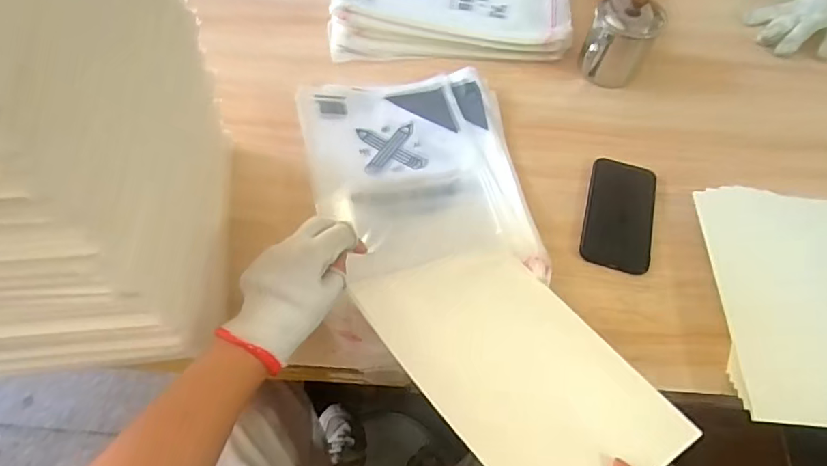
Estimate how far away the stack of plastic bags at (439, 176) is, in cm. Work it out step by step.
Edges: (299, 92), (549, 283)
True size: about 36.4 cm
Size in pixels = sqrt((549 - 299)^2 + (283 - 92)^2) = 315 px
Focal length: about 520 px
Depth = focal length * true size / size in pixels = 520 * 36.4 / 315 = 60.1 cm
